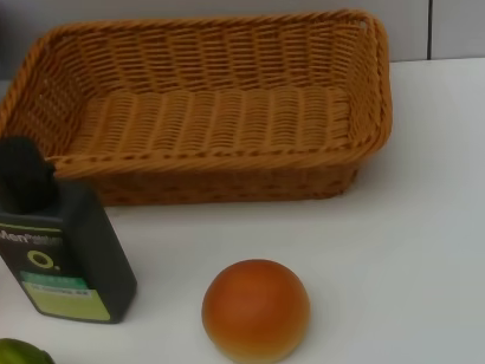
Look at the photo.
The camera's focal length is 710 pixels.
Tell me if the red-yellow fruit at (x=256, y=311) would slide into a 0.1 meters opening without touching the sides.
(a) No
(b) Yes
(b)
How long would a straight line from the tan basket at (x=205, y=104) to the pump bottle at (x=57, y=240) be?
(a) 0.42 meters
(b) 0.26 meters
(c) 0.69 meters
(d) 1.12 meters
(b)
